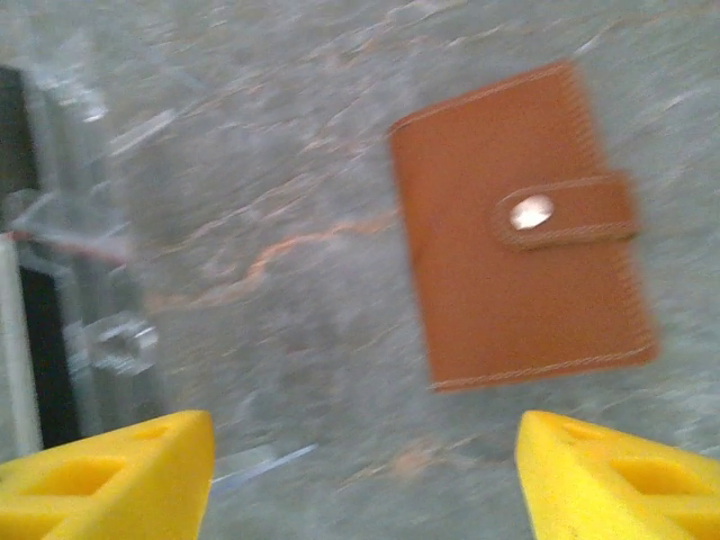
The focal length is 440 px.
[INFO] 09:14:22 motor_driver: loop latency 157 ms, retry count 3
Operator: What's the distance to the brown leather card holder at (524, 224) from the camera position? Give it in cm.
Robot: Roughly 14.5 cm.
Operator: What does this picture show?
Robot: It shows a small brown wallet-like case lying on a grey veined surface in front of a pair of yellow gripper fingers.
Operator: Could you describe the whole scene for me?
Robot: A brown leather-look case with a snap-closed strap lies on a grey, marble-patterned surface with rusty veins. Two yellow gripper fingers reach in from the bottom corners, and some clear plastic and a dark object sit along the left edge. The picture is a little blurry.
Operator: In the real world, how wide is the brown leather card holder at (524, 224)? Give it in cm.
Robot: Roughly 7.5 cm.
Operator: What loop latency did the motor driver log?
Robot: The logged loop latency was 157 ms.
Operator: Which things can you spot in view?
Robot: I can see a brown snap-closed case, two yellow gripper fingers, some clear plastic, and a dark object with a pale strip on a grey veined surface.
